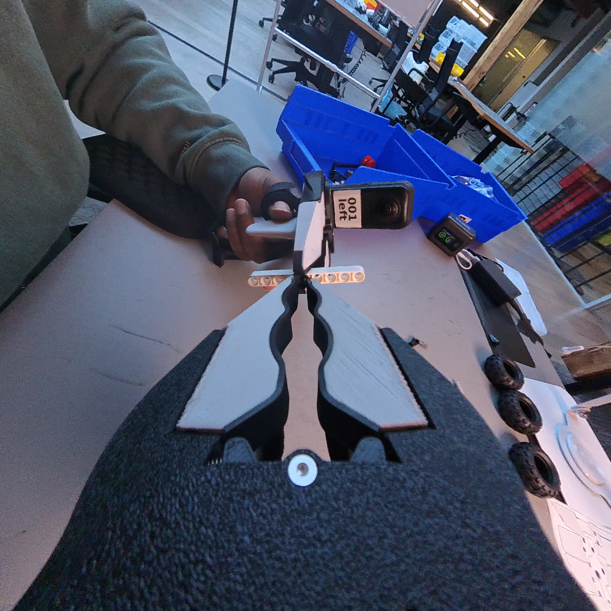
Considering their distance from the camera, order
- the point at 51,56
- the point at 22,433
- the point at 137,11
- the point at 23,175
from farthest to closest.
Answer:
the point at 137,11
the point at 51,56
the point at 23,175
the point at 22,433

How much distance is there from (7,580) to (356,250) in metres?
0.44

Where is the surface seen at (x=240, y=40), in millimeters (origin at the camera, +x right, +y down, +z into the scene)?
(-730, -2983, 2890)

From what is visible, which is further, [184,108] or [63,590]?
[184,108]

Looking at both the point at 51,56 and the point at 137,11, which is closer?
the point at 51,56

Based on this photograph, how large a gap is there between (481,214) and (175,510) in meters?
0.76

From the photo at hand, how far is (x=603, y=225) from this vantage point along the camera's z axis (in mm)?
3455

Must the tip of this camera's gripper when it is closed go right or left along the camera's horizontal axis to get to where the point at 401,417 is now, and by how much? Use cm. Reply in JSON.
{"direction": "right", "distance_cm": 2.5}

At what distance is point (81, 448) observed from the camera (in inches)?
6.51

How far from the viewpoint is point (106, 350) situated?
0.20 metres

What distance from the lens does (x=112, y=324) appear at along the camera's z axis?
21.1 cm

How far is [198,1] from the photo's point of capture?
9.748ft

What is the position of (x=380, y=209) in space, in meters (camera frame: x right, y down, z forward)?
(0.076, -0.097, 0.260)

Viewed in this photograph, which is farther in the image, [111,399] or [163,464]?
[111,399]

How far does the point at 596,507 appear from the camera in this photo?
0.33 metres

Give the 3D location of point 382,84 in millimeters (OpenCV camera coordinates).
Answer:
(1318, -3774, 4377)

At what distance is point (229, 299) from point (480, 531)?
25.6 cm

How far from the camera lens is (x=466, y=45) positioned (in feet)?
13.22

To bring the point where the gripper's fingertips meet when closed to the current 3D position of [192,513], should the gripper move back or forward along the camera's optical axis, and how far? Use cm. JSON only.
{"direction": "back", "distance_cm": 10.7}

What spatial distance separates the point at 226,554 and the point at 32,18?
0.39 metres

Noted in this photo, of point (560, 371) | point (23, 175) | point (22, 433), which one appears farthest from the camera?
point (560, 371)

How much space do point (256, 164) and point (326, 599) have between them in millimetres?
309

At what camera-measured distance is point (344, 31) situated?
7.154 ft

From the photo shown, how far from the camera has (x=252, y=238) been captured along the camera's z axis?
0.23m

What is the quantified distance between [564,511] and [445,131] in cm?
389.4

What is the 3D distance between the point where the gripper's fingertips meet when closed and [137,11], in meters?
0.34

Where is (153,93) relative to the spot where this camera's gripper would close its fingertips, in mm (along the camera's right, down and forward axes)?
(-156, -203, 110)
